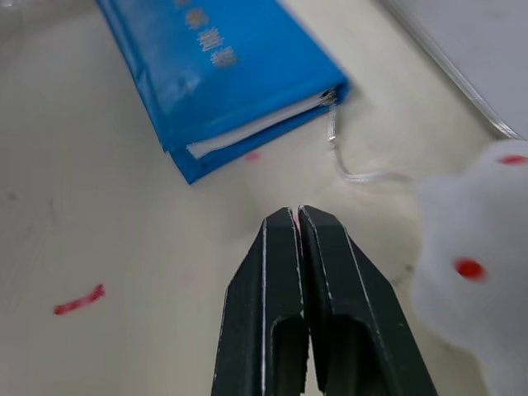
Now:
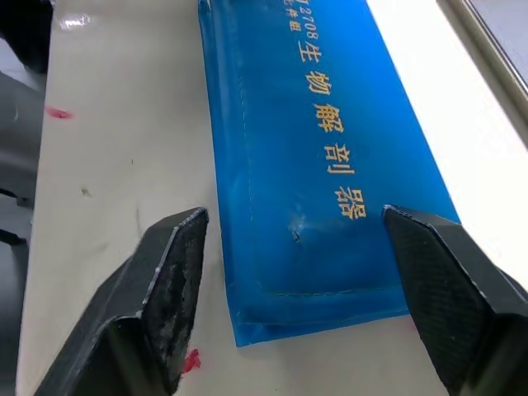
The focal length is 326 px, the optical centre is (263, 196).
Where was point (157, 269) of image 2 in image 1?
on the gripper
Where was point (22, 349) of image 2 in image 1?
out of view
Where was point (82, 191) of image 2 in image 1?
[11, 199]
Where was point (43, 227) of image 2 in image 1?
out of view
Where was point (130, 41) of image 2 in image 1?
[32, 78]
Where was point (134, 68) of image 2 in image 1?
[36, 98]
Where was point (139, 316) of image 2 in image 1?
on the gripper
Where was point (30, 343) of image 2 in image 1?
out of view
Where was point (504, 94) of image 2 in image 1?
out of view
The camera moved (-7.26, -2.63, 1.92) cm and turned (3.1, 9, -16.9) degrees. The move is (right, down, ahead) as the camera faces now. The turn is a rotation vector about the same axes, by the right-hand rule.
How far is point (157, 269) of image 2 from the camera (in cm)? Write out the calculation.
Match in image 1: it moves with the camera, so can't triangulate
Depth ≈ 6.3 cm
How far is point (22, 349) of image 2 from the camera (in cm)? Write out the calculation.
Match in image 1: out of view, so can't triangulate
Depth ≈ 8.7 cm
